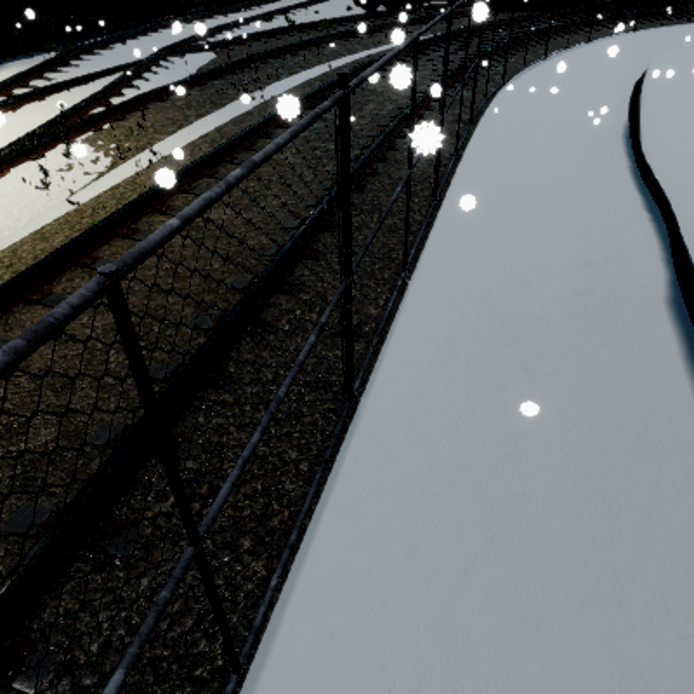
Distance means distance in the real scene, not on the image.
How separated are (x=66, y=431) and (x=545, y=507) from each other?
10.6 ft

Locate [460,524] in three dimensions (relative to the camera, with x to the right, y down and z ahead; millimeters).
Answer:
(690, 1080, 3219)

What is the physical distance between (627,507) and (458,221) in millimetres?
4331

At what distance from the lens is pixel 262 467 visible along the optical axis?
3.56 metres

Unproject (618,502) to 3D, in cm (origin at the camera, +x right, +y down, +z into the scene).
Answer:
(191, 109, 370)

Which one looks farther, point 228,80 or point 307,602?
point 228,80

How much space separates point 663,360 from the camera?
16.9ft

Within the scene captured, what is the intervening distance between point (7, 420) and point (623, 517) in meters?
4.28

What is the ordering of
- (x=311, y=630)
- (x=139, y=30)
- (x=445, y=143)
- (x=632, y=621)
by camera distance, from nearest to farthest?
(x=311, y=630) → (x=632, y=621) → (x=445, y=143) → (x=139, y=30)

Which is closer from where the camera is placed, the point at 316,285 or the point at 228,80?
the point at 316,285

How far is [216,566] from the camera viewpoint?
2967 mm

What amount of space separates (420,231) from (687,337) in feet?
10.0

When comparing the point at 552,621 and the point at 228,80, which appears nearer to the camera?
the point at 552,621

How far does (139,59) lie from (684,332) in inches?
530

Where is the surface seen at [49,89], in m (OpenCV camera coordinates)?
(-5.75, -4.92, 11.74)

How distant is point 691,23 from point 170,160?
2447cm

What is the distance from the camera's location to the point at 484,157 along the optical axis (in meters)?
9.20

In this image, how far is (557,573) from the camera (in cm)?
310

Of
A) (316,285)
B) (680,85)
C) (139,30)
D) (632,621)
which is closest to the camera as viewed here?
(632,621)

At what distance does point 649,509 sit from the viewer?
368 centimetres

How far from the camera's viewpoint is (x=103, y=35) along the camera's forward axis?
65.2ft

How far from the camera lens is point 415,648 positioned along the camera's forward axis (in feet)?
8.55

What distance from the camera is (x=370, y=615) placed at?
109 inches
